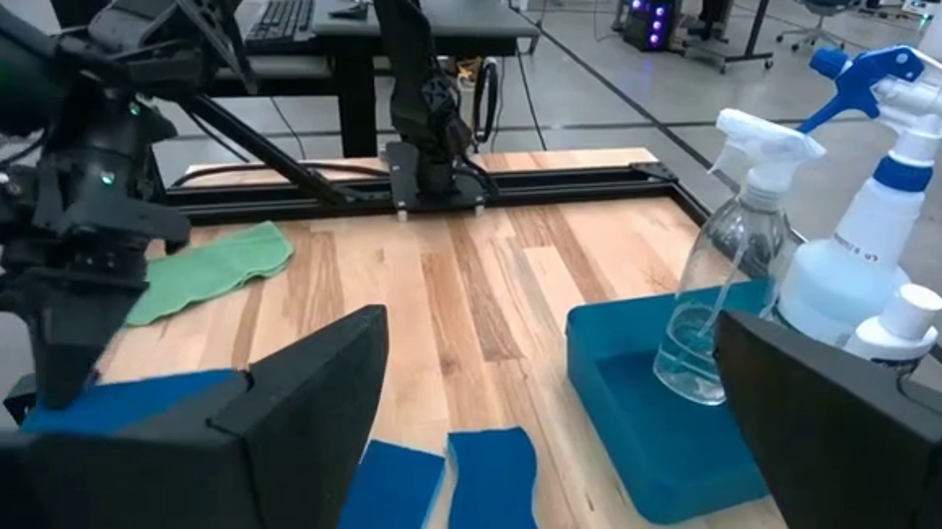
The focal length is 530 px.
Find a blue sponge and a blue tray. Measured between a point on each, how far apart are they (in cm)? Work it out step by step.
Blue sponge: at (495, 456), depth ≈ 42.2 cm
Blue tray: at (679, 454), depth ≈ 44.5 cm
Difference in the image plane ≈ 15.5 cm
Depth difference = 44.5 − 42.2 = 2.3 cm
Distance = √(difference in the image plane² + depth difference²) = √(15.5² + 2.3²) = 15.7 cm
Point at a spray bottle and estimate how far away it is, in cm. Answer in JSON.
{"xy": [846, 277], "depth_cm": 39.4}
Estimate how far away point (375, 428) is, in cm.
44.7
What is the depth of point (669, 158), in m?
3.03
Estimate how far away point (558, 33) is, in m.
5.31
